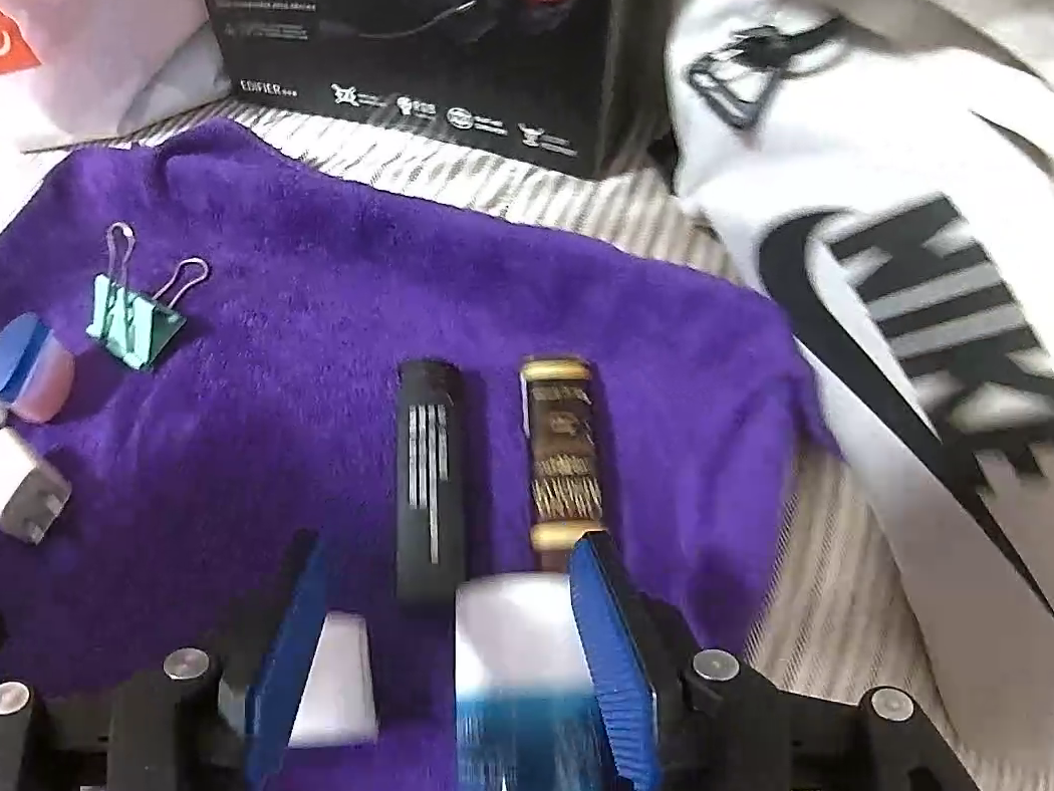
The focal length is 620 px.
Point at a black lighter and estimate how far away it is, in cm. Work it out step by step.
Position in the image: (431, 475)
Edge pixels: (397, 483), (464, 483)
Apparent size = 464 − 397 = 67 px
True size ≈ 2.0 cm
Depth = focal length × true size / apparent size = 620 × 2.0 / 67 = 18.5 cm
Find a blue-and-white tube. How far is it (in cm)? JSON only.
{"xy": [528, 739], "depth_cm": 12.2}
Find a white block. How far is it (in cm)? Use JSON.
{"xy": [336, 680], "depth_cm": 14.0}
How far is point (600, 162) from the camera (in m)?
0.255
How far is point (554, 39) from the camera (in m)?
0.210
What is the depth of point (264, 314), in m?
0.229
